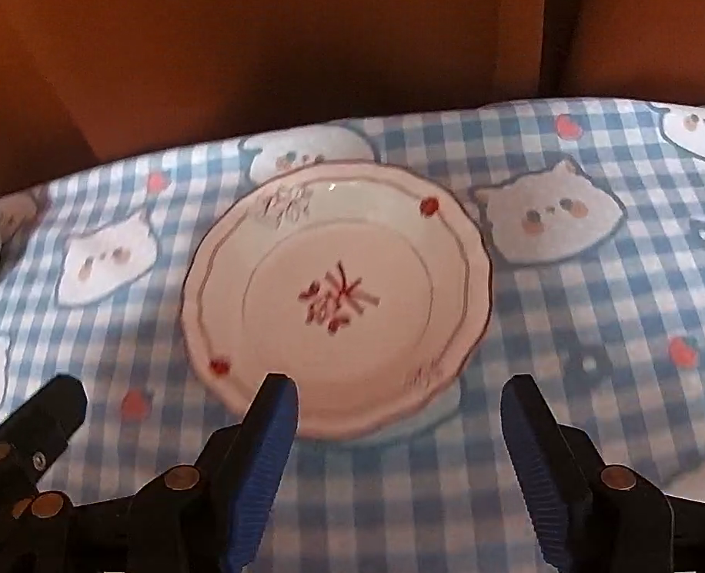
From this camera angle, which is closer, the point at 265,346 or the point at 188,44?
the point at 265,346

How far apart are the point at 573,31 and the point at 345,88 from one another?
188 mm

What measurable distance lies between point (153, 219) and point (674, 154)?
1.376 ft

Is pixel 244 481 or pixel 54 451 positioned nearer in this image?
pixel 244 481

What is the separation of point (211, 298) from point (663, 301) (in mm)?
277

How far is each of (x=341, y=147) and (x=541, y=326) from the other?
0.199 metres

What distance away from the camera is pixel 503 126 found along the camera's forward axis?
1.079 ft

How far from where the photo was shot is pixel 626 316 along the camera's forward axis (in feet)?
0.824

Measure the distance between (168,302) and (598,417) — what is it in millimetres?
278

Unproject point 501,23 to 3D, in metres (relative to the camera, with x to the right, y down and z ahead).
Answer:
(0.100, -0.182, 0.281)

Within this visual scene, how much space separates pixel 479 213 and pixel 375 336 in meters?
0.112

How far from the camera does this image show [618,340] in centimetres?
24.5

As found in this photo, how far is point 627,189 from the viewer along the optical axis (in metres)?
0.298

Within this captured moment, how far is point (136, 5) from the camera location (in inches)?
10.35

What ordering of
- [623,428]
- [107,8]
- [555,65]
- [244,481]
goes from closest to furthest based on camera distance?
[244,481] < [623,428] < [107,8] < [555,65]

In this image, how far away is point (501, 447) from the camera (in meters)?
0.229

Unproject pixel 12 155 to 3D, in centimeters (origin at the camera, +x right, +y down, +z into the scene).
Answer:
(-34.6, -12.5, 37.5)

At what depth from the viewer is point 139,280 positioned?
0.324 metres

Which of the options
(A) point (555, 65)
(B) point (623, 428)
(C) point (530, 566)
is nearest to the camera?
(C) point (530, 566)

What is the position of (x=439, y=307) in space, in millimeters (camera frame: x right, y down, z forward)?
(48, 12, 261)

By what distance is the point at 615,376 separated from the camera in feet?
0.770

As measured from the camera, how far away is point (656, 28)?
0.910 ft
